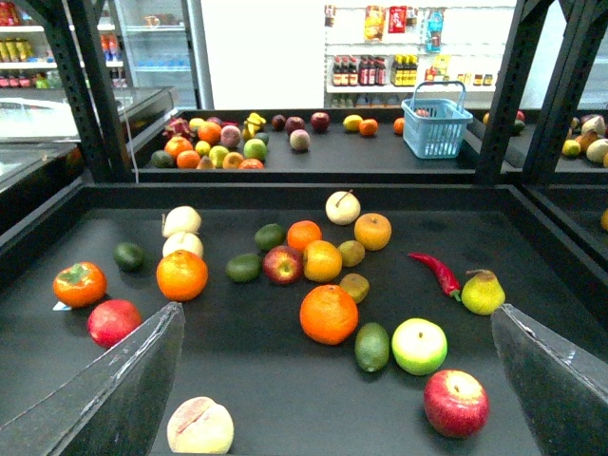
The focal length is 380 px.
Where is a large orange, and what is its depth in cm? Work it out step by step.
Position in the image: (328, 309)
Endpoints: (307, 294), (349, 336)
Apparent span = sqrt((349 - 307)**2 + (336 - 294)**2) = 59 px
Real span ~ 9.7 cm
Depth = focal length * real span / apparent span = 380 * 9.7 / 59 = 62.5 cm
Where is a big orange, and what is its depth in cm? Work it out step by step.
Position in the image: (321, 256)
Endpoints: (303, 261), (341, 261)
Apparent span = 341 - 303 = 38 px
Real span ~ 7.7 cm
Depth = focal length * real span / apparent span = 380 * 7.7 / 38 = 77.0 cm
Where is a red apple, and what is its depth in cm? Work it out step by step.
Position in the image: (457, 403)
Endpoints: (456, 370), (456, 437)
Apparent span = 437 - 370 = 67 px
Real span ~ 8.4 cm
Depth = focal length * real span / apparent span = 380 * 8.4 / 67 = 47.6 cm
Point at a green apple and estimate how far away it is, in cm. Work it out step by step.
Position in the image: (419, 342)
Endpoints: (419, 318), (419, 374)
Apparent span = 374 - 318 = 56 px
Real span ~ 8.6 cm
Depth = focal length * real span / apparent span = 380 * 8.6 / 56 = 58.4 cm
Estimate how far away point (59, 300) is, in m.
0.753
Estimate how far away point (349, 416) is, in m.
0.533
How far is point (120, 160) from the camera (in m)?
1.073
